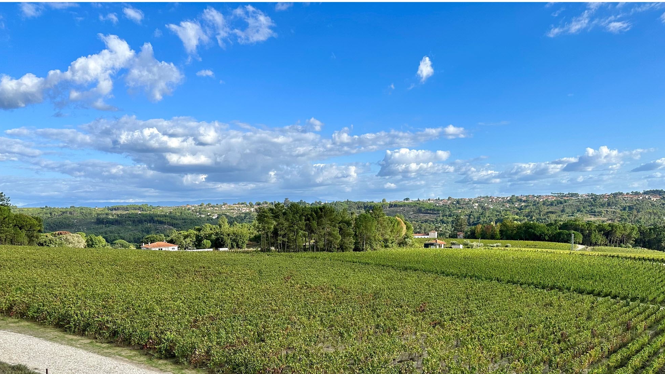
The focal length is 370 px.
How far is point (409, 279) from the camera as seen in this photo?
4441 centimetres

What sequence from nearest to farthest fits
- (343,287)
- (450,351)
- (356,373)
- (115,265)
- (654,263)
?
(356,373), (450,351), (343,287), (115,265), (654,263)

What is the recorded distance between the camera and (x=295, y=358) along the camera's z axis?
1720 cm

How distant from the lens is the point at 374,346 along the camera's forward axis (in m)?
19.2

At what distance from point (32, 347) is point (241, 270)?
28.9 meters

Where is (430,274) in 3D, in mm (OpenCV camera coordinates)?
(13404, 11984, 51150)

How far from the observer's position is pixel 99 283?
33.6 meters

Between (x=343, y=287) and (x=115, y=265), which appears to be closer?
(x=343, y=287)

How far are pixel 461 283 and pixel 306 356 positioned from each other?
30.5m

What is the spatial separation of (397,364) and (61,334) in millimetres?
19264

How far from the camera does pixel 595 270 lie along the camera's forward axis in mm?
52395

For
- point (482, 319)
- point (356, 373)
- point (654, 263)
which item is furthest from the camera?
point (654, 263)

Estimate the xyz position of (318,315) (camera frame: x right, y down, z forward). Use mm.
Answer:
(-938, 8757, 25416)

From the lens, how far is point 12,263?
43.1m

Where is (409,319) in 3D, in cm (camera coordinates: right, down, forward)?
(515, 889, 2490)

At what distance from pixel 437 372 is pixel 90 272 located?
128 feet

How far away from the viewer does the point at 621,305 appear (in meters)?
33.4

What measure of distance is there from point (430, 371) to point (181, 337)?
1235 cm

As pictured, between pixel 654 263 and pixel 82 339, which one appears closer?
pixel 82 339

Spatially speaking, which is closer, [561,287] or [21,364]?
[21,364]

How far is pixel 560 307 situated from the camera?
31279mm

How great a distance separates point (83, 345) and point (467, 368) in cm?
1987

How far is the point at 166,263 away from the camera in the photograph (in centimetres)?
5156
